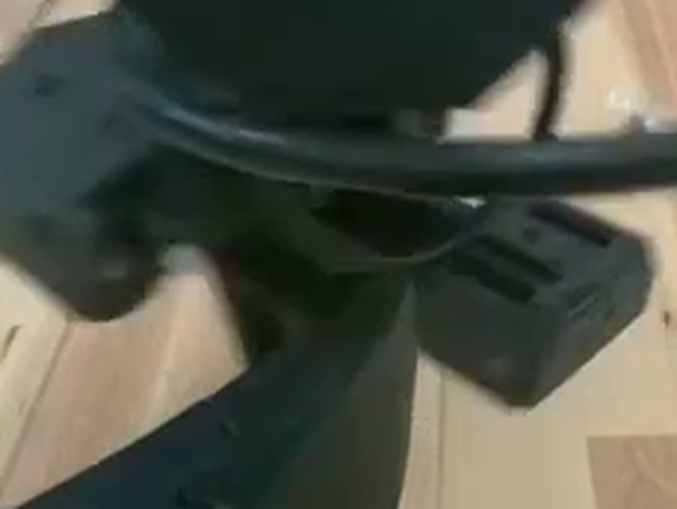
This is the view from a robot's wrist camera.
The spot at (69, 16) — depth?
20.0 in, roughly.
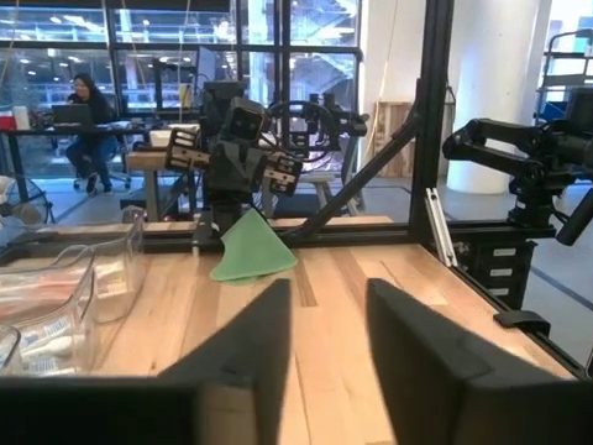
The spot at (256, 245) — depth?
24.8 in, roughly.
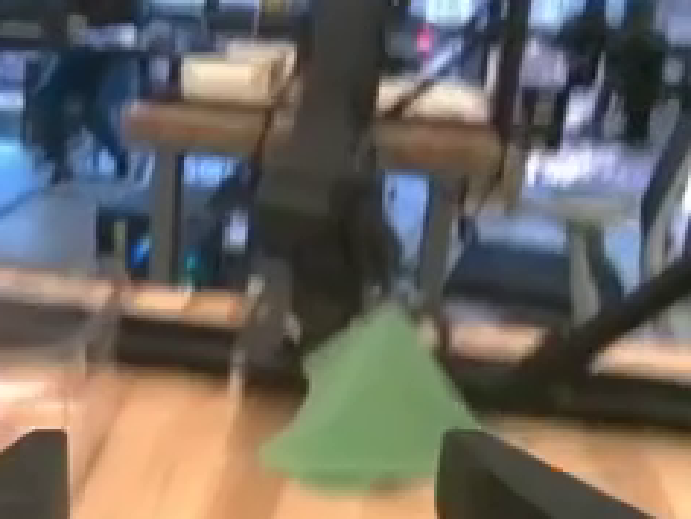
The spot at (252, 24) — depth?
147.9 in, roughly.
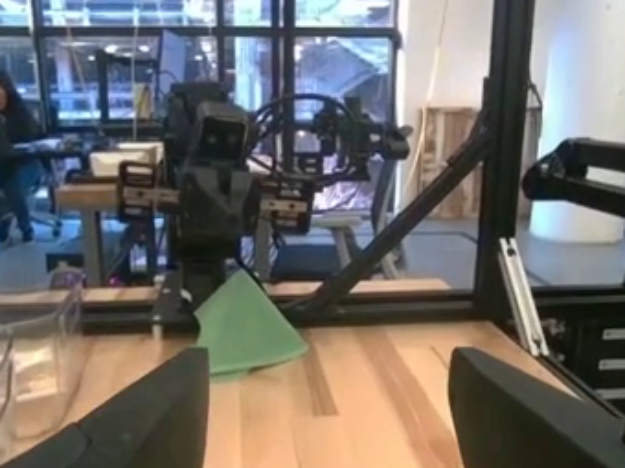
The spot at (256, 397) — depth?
21.9 in, roughly.
